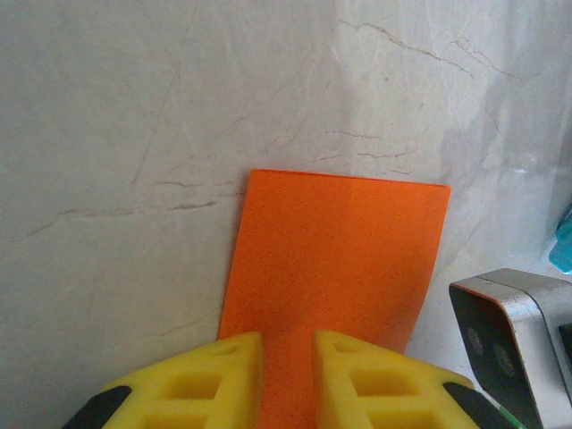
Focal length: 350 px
Check whether the spot at pixel (403, 227) lies at a greater depth than the spot at pixel (259, 177). Return JSON. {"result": true}
how far away is the spot at pixel (167, 276) from the camera in this shot
I need it in cm. Return JSON. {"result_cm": 7.1}
What distance is the spot at pixel (279, 216) from the camera at? I need it in cm. Return JSON. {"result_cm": 8.3}
Range to the spot at pixel (352, 142)? I need it in cm. Return JSON. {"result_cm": 9.5}
How far away does the spot at pixel (195, 25) sit from the point where this was shot? I need it in cm. Return JSON. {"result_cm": 6.1}
